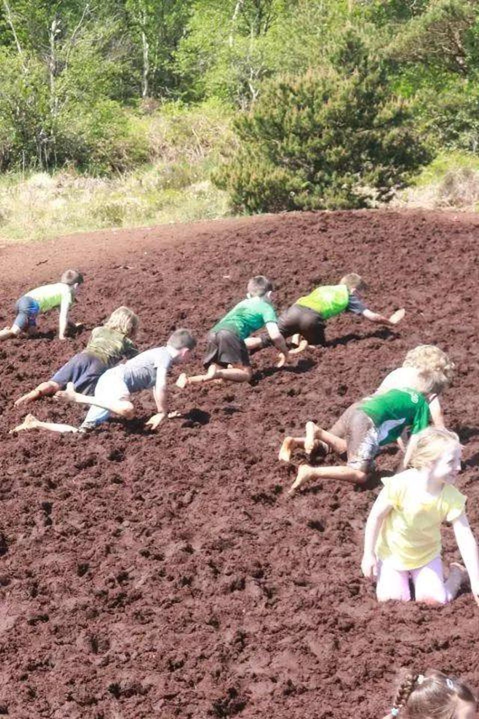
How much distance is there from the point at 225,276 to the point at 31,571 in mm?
7962

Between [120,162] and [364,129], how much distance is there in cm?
1413

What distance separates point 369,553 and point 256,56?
35.1 metres

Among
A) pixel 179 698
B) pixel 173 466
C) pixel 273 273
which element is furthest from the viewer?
pixel 273 273

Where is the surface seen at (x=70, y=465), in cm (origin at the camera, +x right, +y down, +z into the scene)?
(-138, 87, 761)

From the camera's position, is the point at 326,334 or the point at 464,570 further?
the point at 326,334

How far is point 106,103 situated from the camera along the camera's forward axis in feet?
105

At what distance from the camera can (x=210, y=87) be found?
43406mm

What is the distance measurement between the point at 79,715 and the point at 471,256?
35.4ft

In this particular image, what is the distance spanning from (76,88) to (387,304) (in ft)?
70.2

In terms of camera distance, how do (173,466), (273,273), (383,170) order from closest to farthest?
(173,466), (273,273), (383,170)

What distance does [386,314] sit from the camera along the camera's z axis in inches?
469

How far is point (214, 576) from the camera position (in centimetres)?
593

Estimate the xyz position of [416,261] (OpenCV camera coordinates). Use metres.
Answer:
(2.62, -1.46, 13.82)

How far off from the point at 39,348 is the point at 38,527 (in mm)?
4541

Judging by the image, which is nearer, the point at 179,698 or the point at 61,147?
the point at 179,698

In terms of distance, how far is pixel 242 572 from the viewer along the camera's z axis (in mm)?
5957

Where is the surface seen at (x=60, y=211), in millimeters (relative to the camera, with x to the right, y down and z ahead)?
(-4094, -3381, 21250)

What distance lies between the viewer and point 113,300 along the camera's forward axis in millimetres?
12711

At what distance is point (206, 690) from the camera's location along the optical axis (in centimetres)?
481

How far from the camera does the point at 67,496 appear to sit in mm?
7109

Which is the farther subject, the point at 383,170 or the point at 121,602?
the point at 383,170

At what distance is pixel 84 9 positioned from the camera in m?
47.2
